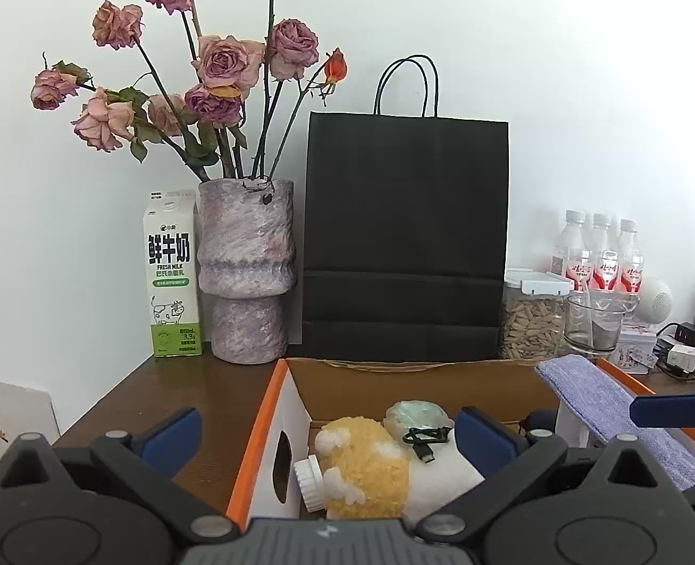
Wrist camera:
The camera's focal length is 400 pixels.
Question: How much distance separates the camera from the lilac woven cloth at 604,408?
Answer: 21.4 centimetres

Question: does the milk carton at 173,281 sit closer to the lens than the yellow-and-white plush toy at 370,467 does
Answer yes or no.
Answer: No

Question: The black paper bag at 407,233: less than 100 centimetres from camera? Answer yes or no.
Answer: Yes

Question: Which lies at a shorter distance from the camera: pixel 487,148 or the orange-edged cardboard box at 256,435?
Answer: The orange-edged cardboard box at 256,435

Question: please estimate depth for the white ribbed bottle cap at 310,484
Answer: 22.9 centimetres

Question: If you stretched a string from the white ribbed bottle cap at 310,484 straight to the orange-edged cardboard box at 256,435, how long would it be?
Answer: 4.9 centimetres

